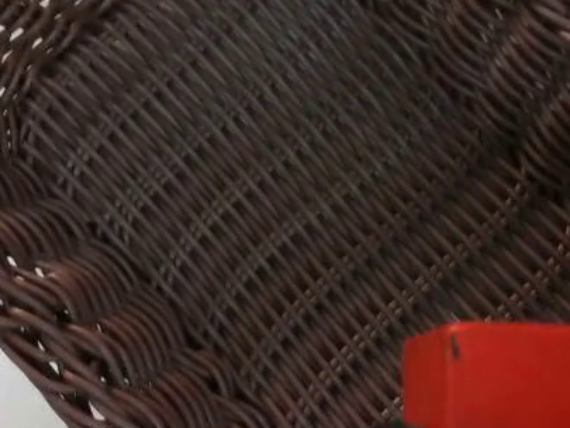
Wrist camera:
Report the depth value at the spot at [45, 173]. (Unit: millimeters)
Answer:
Looks like 298 millimeters.
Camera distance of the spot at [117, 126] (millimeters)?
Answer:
Maybe 298 millimeters.
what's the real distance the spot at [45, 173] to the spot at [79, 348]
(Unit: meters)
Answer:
~0.081 meters
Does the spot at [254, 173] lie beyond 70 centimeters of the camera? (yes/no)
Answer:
no
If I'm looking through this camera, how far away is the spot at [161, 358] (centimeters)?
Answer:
Estimated at 26.6 centimeters.
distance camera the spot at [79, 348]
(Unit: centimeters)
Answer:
24.1 centimeters from the camera.
